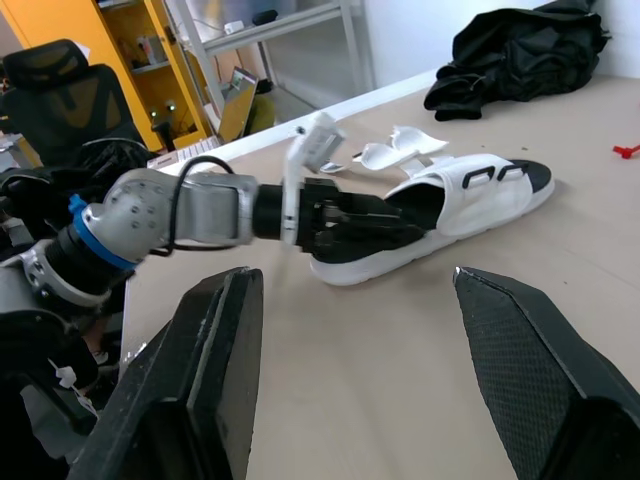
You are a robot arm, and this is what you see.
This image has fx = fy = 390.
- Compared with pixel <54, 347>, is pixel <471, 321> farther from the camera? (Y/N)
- N.
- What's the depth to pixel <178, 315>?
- 2.8 inches.
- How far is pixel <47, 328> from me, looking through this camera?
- 12.2 inches.
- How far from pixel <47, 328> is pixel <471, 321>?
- 13.2 inches.
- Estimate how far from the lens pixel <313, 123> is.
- 12.1 inches.
